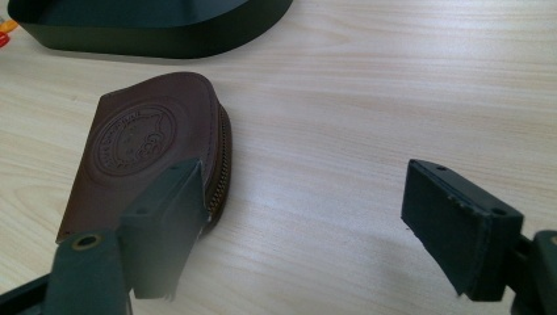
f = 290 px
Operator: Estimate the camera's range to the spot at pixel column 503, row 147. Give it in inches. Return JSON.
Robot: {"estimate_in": 5.6}
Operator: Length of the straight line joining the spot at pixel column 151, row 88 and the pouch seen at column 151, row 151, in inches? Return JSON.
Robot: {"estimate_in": 2.0}
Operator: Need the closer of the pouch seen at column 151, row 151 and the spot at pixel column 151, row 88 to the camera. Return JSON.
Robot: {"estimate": "pouch seen at column 151, row 151"}
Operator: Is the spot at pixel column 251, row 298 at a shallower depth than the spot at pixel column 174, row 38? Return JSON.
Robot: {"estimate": true}
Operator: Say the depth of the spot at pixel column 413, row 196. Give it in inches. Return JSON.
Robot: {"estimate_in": 3.6}
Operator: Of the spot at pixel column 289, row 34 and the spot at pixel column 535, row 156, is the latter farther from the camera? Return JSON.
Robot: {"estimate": false}
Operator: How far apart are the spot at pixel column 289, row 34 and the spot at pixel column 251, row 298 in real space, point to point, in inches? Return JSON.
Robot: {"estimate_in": 7.1}
